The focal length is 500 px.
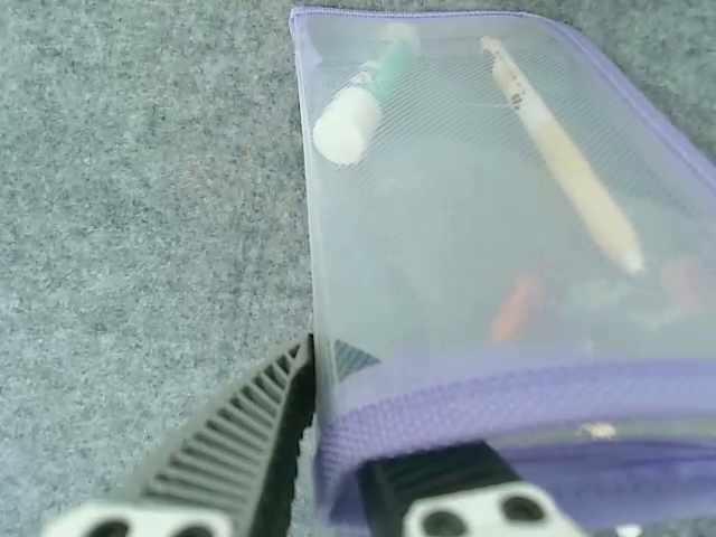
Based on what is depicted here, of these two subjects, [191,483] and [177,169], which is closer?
[191,483]

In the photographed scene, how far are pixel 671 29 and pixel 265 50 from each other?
19.5cm

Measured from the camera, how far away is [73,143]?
0.783 feet

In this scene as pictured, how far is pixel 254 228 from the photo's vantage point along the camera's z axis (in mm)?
245

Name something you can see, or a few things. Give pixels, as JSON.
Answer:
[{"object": "pouch wall", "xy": [448, 224]}, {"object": "cream pencil", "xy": [559, 157]}]

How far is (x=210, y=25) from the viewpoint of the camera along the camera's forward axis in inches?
9.28

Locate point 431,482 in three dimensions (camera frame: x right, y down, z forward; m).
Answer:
(0.012, 0.035, 0.082)

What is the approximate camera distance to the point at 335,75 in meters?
0.218

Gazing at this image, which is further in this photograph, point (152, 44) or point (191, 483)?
point (152, 44)

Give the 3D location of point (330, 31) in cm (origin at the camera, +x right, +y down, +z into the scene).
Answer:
(-1.1, -10.7, 22.9)

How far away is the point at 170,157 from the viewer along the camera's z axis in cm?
24.1

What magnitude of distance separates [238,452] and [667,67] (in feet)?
0.869

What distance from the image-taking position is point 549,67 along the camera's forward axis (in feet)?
0.723

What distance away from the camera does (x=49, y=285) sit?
0.245 metres

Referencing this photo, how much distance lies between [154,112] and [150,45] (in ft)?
0.100

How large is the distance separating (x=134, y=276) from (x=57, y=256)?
0.037 m

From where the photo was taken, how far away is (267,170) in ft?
0.796
